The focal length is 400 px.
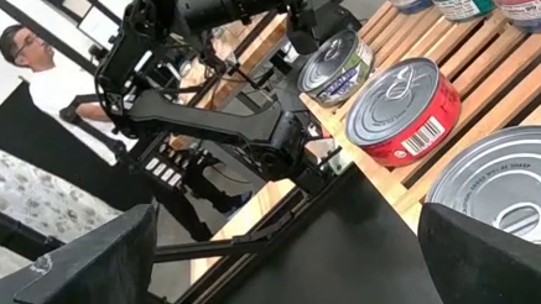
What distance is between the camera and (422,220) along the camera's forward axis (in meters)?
0.11

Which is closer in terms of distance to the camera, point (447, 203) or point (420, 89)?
point (447, 203)

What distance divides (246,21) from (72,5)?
4.88m

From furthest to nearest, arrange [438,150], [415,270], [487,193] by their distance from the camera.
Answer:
[415,270], [438,150], [487,193]

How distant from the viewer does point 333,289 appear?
1.728ft

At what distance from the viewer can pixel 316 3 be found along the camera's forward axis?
1.462 ft

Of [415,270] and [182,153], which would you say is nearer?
[415,270]

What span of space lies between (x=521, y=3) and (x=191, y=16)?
0.30 meters

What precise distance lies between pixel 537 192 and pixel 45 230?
344.8 centimetres

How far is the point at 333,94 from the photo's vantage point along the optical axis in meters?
0.43

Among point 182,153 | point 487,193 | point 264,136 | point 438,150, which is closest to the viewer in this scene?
point 487,193

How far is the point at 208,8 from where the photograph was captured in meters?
0.43

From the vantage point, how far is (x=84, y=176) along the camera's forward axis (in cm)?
361.4

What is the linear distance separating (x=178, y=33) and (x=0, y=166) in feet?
11.33

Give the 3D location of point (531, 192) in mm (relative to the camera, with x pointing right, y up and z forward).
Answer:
(121, -19, 189)

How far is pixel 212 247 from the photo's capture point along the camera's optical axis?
66.3cm

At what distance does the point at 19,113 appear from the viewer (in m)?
3.36

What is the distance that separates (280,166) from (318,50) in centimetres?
19.0

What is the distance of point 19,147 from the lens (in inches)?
133.02

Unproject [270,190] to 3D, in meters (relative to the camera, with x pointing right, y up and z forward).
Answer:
(-0.001, -0.078, 0.809)

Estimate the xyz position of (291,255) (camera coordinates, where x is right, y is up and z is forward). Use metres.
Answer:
(0.033, -0.164, 0.640)

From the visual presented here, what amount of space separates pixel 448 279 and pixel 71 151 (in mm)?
3902

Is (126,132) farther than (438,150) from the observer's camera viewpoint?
Yes
